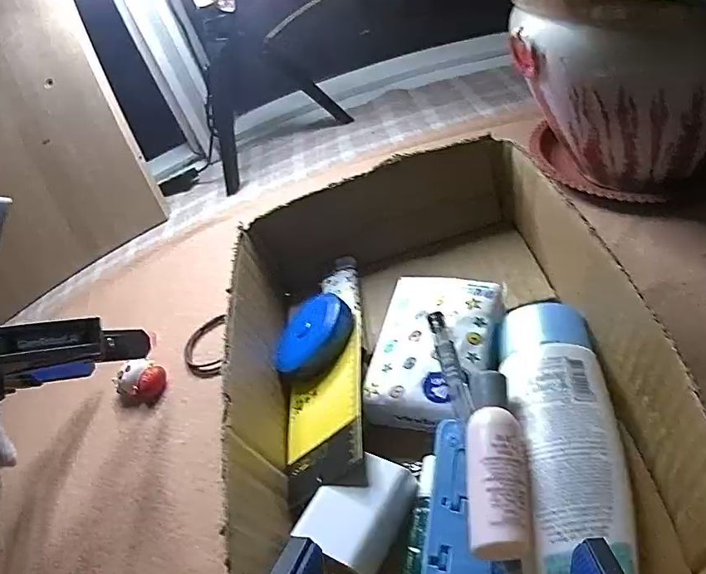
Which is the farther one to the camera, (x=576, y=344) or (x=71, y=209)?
(x=71, y=209)

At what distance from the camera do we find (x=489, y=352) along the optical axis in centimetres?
22.7

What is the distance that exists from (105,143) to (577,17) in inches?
17.41

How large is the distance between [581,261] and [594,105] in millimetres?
107

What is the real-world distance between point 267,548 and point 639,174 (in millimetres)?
302

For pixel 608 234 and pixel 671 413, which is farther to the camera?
pixel 608 234

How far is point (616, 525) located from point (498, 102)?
0.434 meters

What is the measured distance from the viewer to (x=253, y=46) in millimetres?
470

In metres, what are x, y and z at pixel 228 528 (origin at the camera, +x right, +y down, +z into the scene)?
(-0.047, 0.082, 0.164)

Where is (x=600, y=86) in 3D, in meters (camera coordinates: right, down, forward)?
(0.127, -0.119, 0.247)

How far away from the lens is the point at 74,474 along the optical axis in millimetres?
311

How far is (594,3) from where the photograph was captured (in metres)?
0.218

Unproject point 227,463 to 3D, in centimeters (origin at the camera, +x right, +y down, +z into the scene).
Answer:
(-5.0, 6.6, 18.7)

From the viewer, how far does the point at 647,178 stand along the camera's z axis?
0.291m

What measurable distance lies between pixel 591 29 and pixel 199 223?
14.87 inches

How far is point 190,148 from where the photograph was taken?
61.8 centimetres

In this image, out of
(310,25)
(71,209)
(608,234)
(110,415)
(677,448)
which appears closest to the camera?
(677,448)

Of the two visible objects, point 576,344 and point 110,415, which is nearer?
point 576,344

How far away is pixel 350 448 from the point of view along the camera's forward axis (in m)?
0.202

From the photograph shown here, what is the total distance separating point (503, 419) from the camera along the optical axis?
0.574ft

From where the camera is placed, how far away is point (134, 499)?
27.4 cm

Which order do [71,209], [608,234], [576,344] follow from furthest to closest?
1. [71,209]
2. [608,234]
3. [576,344]

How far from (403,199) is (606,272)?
0.144 m
